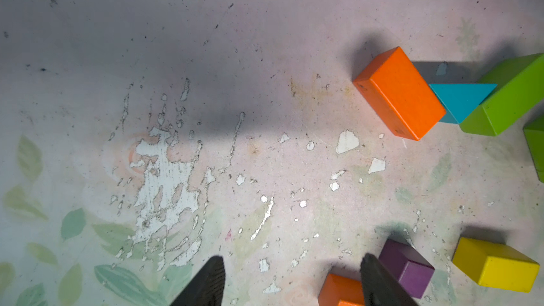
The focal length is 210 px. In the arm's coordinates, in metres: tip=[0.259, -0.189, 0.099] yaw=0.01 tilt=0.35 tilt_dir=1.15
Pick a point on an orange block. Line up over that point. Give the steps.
Orange block: pixel (391, 84)
Where the gripper would land: (278, 178)
Offset right in the image ~ 0.076 m
Offset up in the image ~ 0.070 m
Image right, in the arm's axes = (cos(yaw), sin(yaw)) = (cos(0.01), sin(0.01)) = (1.000, 0.010)
Image up, in the arm's axes = (-sin(yaw), cos(yaw)) = (-0.010, 1.000)
Move = offset right * image right + offset up * image up = 0.076 * (1.000, 0.010) + 0.070 * (-0.010, 1.000) = (0.075, 0.071) m
Target = tip + move = (0.259, -0.189) + (0.075, 0.071) = (0.334, -0.118) m
Length of the move = sqrt(0.075**2 + 0.071**2) = 0.103 m
Lined up to begin with (within 0.02 m)? 0.103 >= 0.02, so no
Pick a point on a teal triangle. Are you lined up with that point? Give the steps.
Teal triangle: pixel (461, 97)
Where the gripper would land: (278, 178)
Offset right in the image ~ 0.132 m
Offset up in the image ~ 0.062 m
Image right, in the arm's axes = (cos(yaw), sin(yaw)) = (cos(0.01), sin(0.01)) = (1.000, 0.010)
Image up, in the arm's axes = (-sin(yaw), cos(yaw)) = (-0.010, 1.000)
Move = offset right * image right + offset up * image up = 0.132 * (1.000, 0.010) + 0.062 * (-0.010, 1.000) = (0.131, 0.063) m
Target = tip + move = (0.259, -0.189) + (0.131, 0.063) = (0.390, -0.126) m
Length of the move = sqrt(0.131**2 + 0.063**2) = 0.145 m
Lined up (within 0.02 m)? 0.145 >= 0.02, so no
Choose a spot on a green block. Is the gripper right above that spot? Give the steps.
Green block: pixel (523, 76)
Where the gripper would land: (278, 178)
Offset right in the image ~ 0.180 m
Offset up in the image ~ 0.076 m
Image right, in the arm's axes = (cos(yaw), sin(yaw)) = (cos(0.01), sin(0.01)) = (1.000, 0.010)
Image up, in the arm's axes = (-sin(yaw), cos(yaw)) = (-0.010, 1.000)
Move = offset right * image right + offset up * image up = 0.180 * (1.000, 0.010) + 0.076 * (-0.010, 1.000) = (0.179, 0.078) m
Target = tip + move = (0.259, -0.189) + (0.179, 0.078) = (0.438, -0.111) m
Length of the move = sqrt(0.179**2 + 0.078**2) = 0.195 m
Lined up (within 0.02 m)? 0.195 >= 0.02, so no
